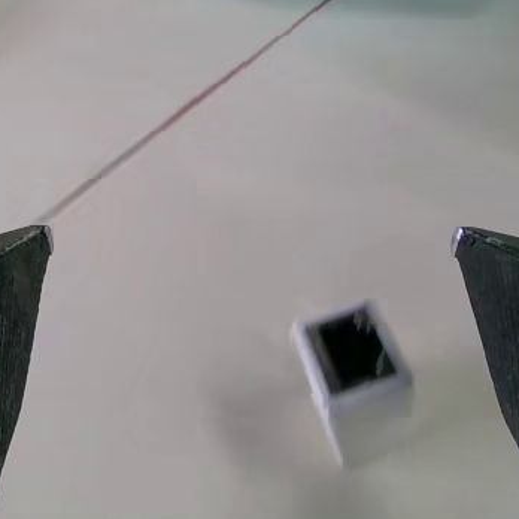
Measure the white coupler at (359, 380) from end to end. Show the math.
Real size ~ 2.9 cm
Edges: (338, 313), (381, 445)
Apparent size = sqrt((381 - 338)**2 + (445 - 313)**2) = 139 px
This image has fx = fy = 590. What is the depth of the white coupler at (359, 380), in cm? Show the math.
Distance from the camera = focal length * real size / apparent size = 590 * 2.9 / 139 = 12.3 cm
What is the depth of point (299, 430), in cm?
13.4
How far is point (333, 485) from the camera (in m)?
0.12
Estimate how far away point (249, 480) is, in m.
0.13
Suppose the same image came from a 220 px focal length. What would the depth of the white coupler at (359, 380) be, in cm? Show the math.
Distance from the camera = focal length * real size / apparent size = 220 * 2.9 / 139 = 4.6 cm
